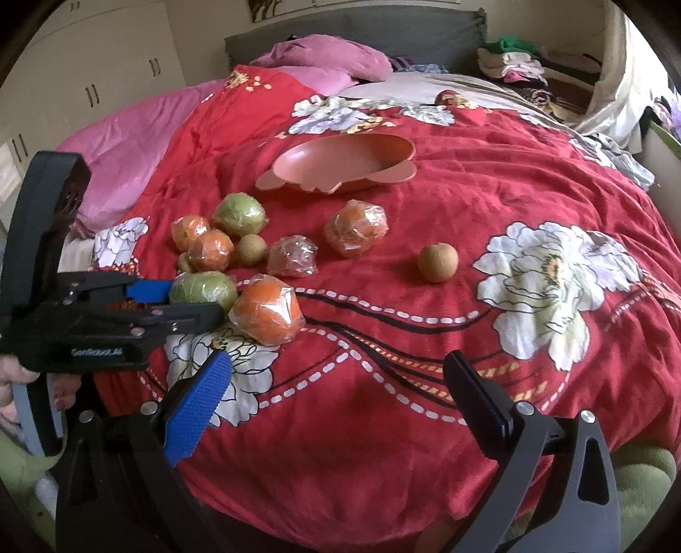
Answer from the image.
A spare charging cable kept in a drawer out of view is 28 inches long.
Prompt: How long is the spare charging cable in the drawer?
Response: 28 inches

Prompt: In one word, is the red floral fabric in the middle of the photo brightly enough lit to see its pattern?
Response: Yes

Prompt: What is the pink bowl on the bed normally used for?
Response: It is normally used for holding food or other small items.

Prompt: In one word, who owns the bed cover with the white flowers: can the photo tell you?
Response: Unknown

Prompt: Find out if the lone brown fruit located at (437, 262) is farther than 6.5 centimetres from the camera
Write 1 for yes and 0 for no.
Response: 1

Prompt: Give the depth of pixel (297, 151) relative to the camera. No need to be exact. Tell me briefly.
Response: About 29 centimetres from the camera.

